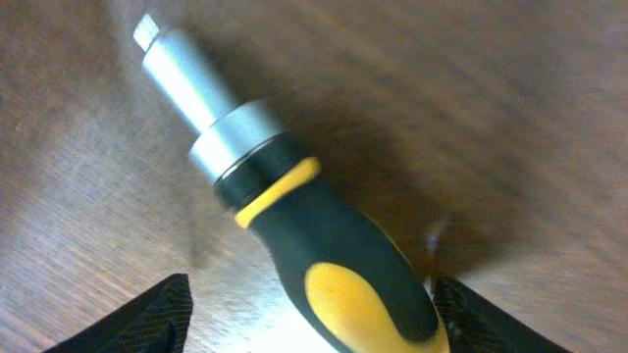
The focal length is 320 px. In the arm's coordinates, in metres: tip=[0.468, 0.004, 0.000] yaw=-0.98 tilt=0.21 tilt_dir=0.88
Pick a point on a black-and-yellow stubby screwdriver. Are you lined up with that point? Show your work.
Black-and-yellow stubby screwdriver: at (356, 292)
Where the gripper would land: (310, 292)
Error right in the picture ≈ 0.013 m
Error up in the picture ≈ 0.013 m
Picture right, in the arm's axes = (cos(yaw), sin(yaw)) = (cos(-0.98), sin(-0.98)) = (0.557, -0.830)
Picture up, in the arm's axes = (-sin(yaw), cos(yaw)) = (0.830, 0.557)
Move = error right × picture right + error up × picture up = 0.013 × (0.557, -0.830) + 0.013 × (0.830, 0.557) = (0.018, -0.004) m
Goal = tip + move = (0.468, 0.004) + (0.018, -0.004) = (0.486, 0.000) m
Distance to move = √(0.018² + (-0.004)²) = 0.018 m
Lined up (within 0.02 m)? 0.018 < 0.02, so yes
